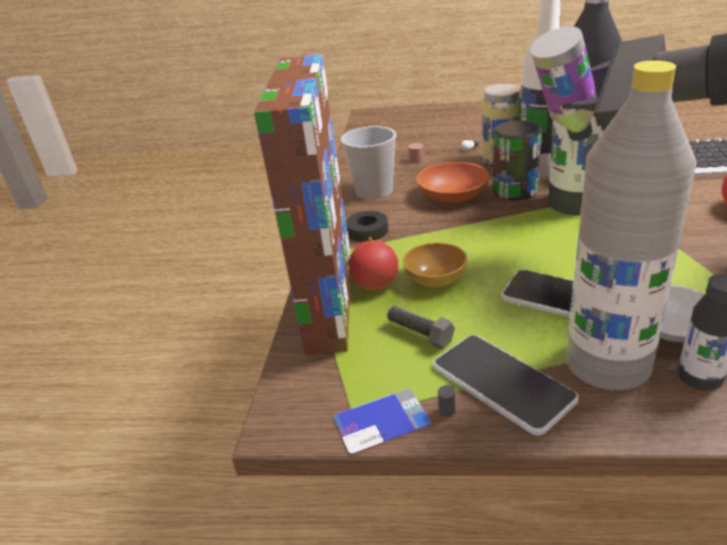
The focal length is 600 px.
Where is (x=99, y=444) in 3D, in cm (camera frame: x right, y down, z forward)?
(-69.0, 45.1, 159.7)

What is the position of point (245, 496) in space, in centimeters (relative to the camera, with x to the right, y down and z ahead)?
(-27.3, 52.2, 140.6)

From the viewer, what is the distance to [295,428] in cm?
60.6

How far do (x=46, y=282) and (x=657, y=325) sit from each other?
7.569 feet

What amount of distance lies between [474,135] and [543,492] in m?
0.798

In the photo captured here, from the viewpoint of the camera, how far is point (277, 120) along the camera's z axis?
0.543 meters

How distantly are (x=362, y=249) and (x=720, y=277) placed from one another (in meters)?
0.401

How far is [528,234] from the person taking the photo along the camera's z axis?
0.868 m

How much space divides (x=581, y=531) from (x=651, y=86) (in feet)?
3.481

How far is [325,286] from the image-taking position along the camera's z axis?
0.643 meters

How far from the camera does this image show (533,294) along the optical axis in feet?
2.403

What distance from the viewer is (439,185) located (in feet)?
3.356

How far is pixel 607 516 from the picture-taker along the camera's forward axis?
1256 millimetres

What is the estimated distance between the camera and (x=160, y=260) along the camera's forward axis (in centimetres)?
237.3

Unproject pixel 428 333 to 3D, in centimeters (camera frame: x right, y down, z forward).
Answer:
(7.5, 6.9, 68.1)

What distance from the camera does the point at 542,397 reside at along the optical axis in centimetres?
59.0
